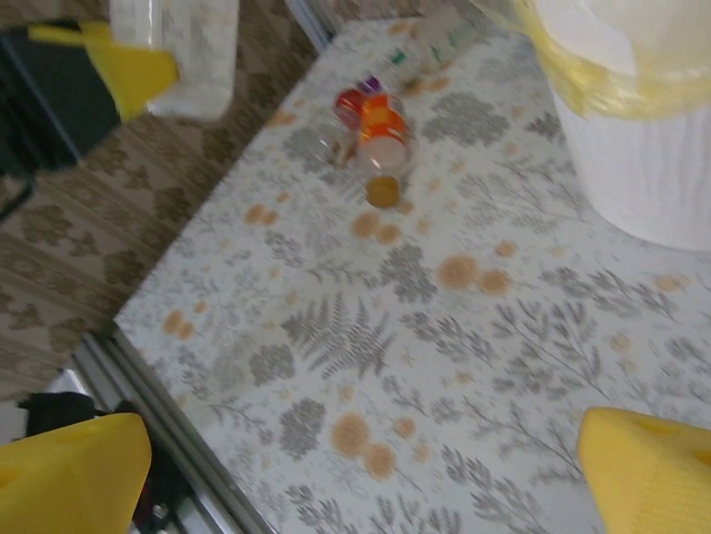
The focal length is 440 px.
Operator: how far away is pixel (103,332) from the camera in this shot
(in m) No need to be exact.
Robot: Somewhere near 0.77 meters.
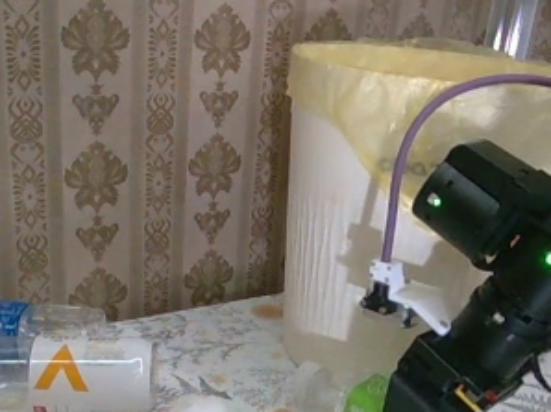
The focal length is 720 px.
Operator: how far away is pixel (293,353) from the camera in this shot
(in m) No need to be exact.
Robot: Somewhere near 0.73 meters.
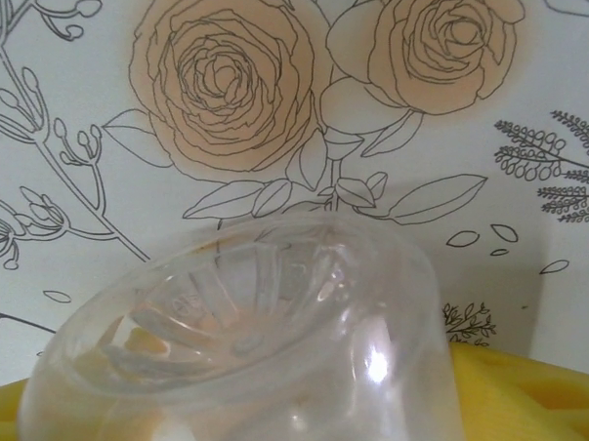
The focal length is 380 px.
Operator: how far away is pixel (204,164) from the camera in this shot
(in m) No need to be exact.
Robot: Somewhere near 0.08 meters.
